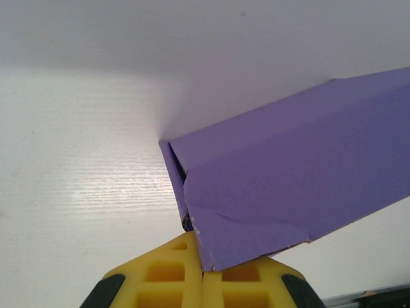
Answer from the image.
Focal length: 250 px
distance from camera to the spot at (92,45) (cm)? 15.4 centimeters
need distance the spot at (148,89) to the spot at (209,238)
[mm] 129 millimeters
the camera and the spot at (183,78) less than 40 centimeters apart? yes
